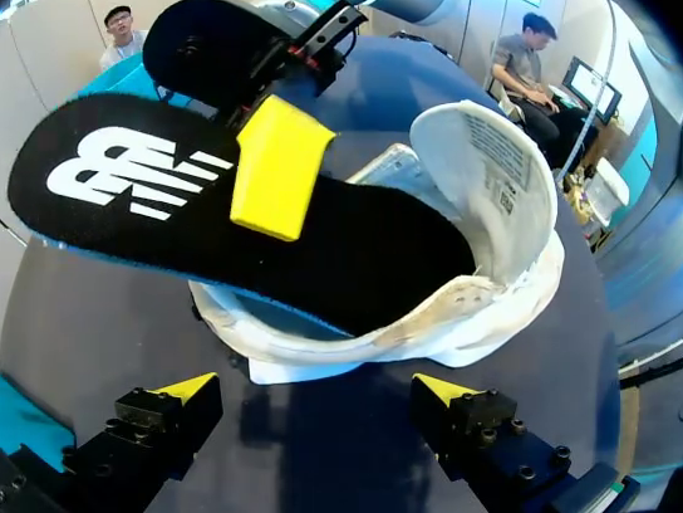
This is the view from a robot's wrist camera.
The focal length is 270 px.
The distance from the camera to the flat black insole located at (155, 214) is 2.1 inches.
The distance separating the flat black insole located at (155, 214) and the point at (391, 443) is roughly 7.7 inches.
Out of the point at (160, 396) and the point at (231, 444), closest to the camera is the point at (160, 396).
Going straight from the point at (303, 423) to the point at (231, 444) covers 2.3 inches.
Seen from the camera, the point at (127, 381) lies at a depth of 6.3 inches.
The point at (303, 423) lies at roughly 6.4 inches from the camera.
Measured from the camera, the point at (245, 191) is 2.5 inches away.
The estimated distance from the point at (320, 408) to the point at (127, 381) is 7.0 inches.
